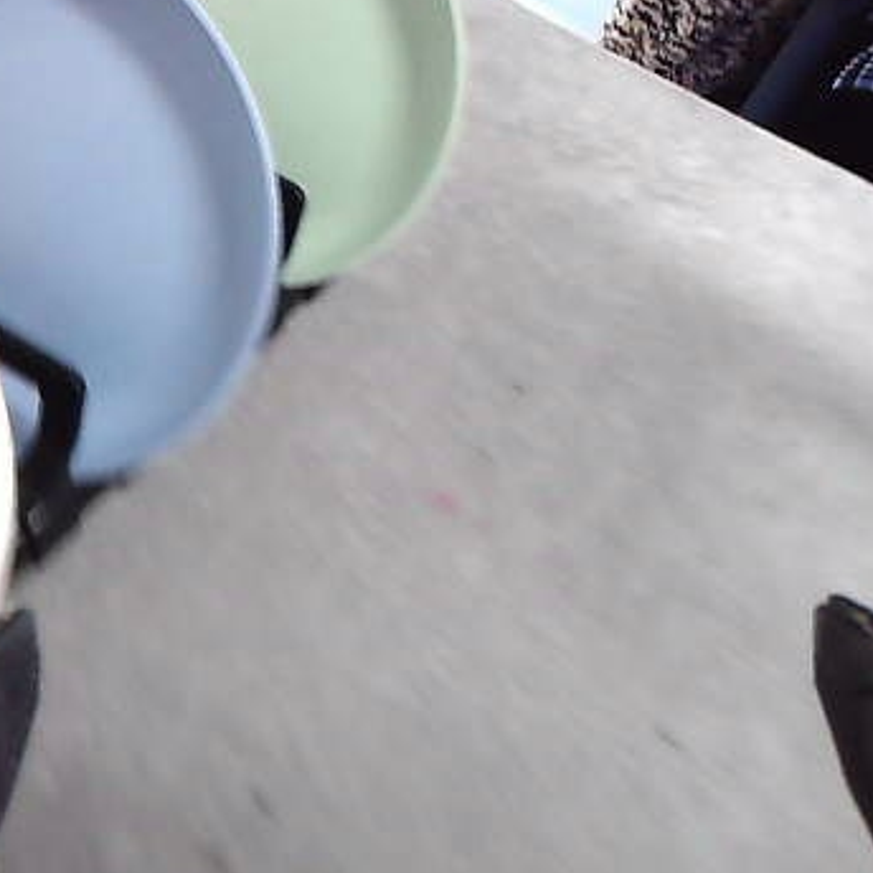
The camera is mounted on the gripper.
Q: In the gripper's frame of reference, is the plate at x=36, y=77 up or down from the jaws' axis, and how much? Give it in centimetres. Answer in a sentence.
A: The gripper's vertical error to the plate at x=36, y=77, expressed in its own frame, is 3.7 cm up.
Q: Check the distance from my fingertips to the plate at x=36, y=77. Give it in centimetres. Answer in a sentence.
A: Distance from the claw tips to the plate at x=36, y=77 is estimated at 35.6 cm.
